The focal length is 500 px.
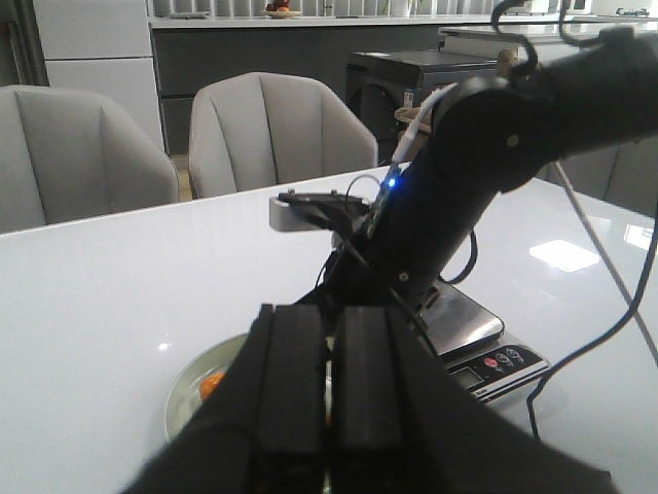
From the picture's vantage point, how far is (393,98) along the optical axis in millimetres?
2175

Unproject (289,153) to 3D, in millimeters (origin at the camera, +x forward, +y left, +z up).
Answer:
(1295, 104, 181)

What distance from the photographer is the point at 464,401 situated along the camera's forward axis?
0.076m

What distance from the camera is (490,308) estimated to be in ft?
2.003

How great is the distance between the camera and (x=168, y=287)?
64.4 centimetres

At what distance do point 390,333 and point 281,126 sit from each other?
3.983 feet

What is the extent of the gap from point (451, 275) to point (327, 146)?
0.691m

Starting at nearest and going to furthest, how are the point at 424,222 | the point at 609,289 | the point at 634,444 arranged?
the point at 424,222
the point at 634,444
the point at 609,289

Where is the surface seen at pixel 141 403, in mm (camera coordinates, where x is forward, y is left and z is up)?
(463, 172, -163)

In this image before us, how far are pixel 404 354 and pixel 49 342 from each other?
55.8cm

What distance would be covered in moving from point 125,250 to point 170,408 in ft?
1.220

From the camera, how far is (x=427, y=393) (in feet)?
0.259

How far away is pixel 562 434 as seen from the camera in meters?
0.437

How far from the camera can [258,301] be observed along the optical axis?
619 mm

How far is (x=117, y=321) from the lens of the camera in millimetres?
579

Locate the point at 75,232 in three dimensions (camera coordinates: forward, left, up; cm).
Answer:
(79.1, 39.6, -1.2)

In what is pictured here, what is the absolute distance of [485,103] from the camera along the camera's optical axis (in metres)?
0.285

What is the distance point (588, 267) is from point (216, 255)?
20.55 inches

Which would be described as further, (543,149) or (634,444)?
(634,444)

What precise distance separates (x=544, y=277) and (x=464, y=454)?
67.2cm

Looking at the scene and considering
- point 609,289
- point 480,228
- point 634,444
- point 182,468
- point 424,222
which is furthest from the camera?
point 480,228

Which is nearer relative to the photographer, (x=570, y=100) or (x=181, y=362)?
(x=570, y=100)
